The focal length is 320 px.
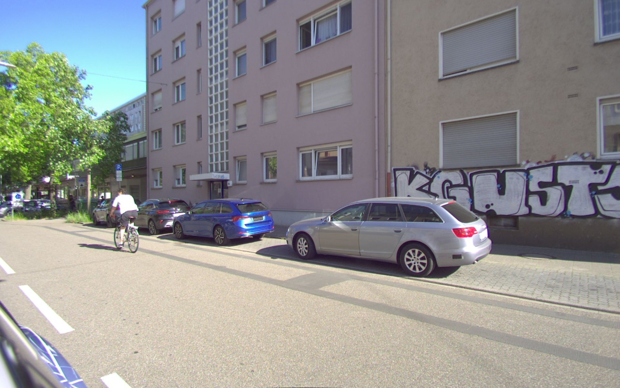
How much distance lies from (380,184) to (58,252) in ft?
34.0

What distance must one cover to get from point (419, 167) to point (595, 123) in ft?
14.2

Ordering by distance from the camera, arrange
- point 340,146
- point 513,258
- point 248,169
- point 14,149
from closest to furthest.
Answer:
point 513,258, point 340,146, point 248,169, point 14,149

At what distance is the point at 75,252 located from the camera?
9.63 meters

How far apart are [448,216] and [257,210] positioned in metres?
6.19

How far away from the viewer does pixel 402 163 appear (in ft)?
35.7

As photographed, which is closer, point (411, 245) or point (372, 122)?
point (411, 245)

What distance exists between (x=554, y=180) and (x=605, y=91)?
222 cm

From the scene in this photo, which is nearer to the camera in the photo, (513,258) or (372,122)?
(513,258)

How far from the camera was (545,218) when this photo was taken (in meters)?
8.36

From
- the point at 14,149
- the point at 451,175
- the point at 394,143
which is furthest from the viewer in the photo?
the point at 14,149

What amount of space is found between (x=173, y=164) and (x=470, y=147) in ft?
59.7

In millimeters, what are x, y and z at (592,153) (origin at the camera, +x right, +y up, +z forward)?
(6911, 913, 7755)

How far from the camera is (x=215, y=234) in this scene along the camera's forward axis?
10.6 m

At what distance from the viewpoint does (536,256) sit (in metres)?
7.41

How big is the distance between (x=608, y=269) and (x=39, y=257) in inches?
519

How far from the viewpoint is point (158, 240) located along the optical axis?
12.5 meters

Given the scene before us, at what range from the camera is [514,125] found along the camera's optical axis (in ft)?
29.1

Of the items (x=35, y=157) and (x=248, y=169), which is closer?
(x=248, y=169)

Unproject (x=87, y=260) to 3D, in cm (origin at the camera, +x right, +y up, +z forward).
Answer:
(-558, -168, 827)

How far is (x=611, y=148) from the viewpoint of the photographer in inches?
303

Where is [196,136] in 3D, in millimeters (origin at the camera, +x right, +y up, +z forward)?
(-6660, 3315, 19689)

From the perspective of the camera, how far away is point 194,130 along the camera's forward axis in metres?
19.8
